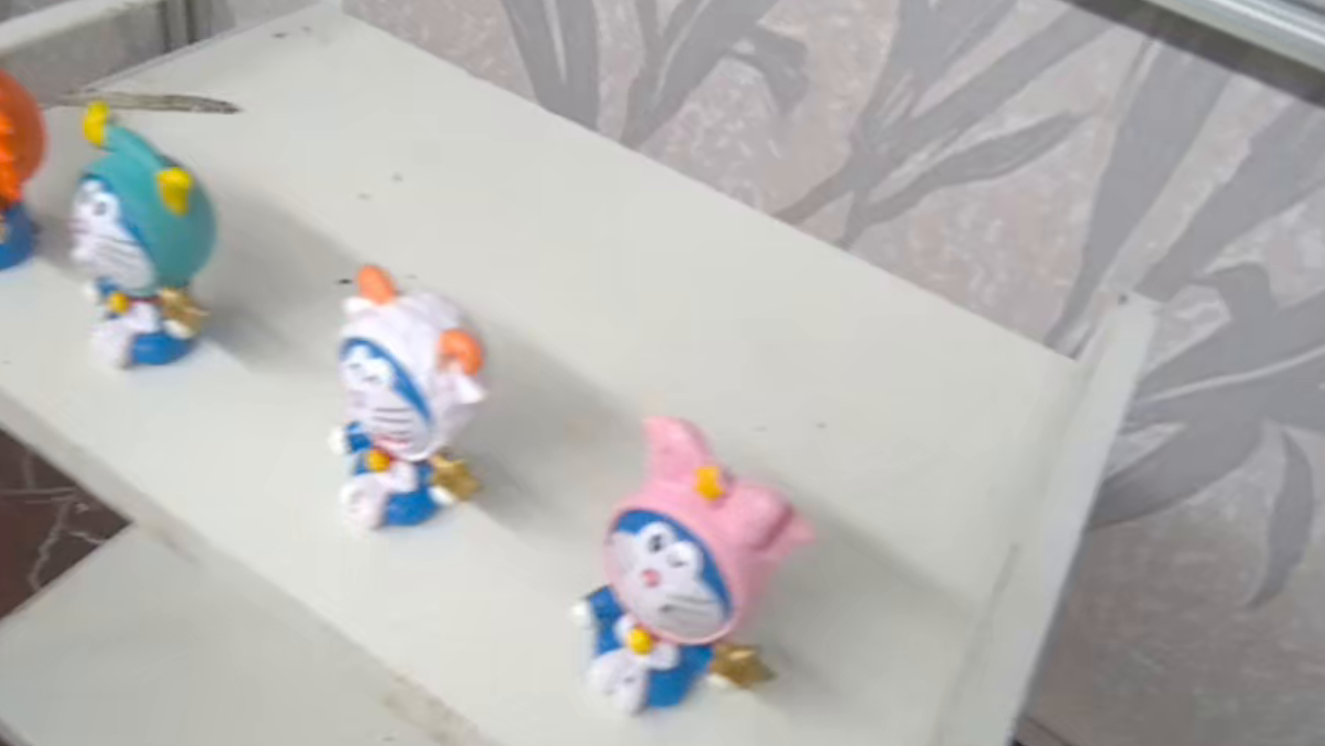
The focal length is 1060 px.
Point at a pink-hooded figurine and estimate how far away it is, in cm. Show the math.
Position in the image: (700, 534)
Edges: (604, 549), (756, 604)
Apparent span = √((756 - 604)² + (604 - 549)²) = 162 px
Actual span ≈ 2.7 cm
Distance = focal length · actual span / apparent span = 1060 · 2.7 / 162 = 17.7 cm
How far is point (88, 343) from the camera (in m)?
0.244
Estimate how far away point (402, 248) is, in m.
0.287
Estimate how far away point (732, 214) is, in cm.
32.6
